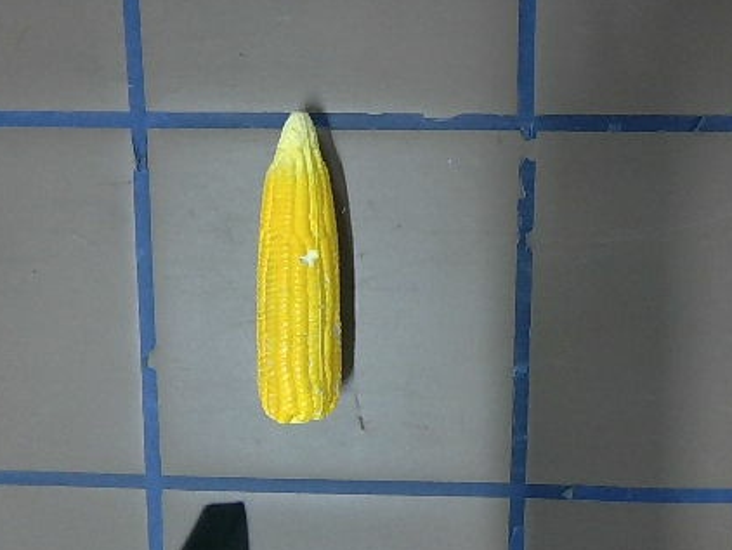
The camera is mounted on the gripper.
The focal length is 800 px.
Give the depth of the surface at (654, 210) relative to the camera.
47.8 centimetres.
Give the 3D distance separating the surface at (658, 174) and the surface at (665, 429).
16.5 centimetres.
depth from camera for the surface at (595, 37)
45.9 centimetres.
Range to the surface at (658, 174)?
47.3 centimetres.
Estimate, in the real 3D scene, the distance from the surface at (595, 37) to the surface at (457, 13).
8.4 centimetres.
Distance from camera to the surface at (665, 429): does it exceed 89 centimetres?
No.
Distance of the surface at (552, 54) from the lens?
46.4 centimetres.
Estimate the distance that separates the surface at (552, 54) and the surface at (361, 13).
11.7 centimetres.
